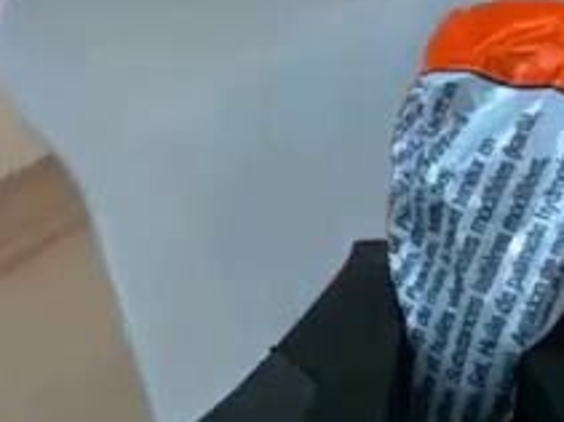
(1) What depth does the camera see pixel (346,177) at? I need it in cm.
Solution: ~21.7 cm.
(2) Tell me the distance from the viewpoint to the orange-and-silver candy wrapper at (543,185). I need it in cm.
Solution: ~7.9 cm.
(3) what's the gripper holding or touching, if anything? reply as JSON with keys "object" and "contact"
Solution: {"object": "silver and orange wrapper with printed text", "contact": "appears held between the dark gripper fingers"}
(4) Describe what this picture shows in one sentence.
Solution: A close-up wrist-camera view of a shiny silver packet with dark printed text and an orange end, next to dark gripper parts, over a pale grey-white surface with a tan, wood-like area at the left.
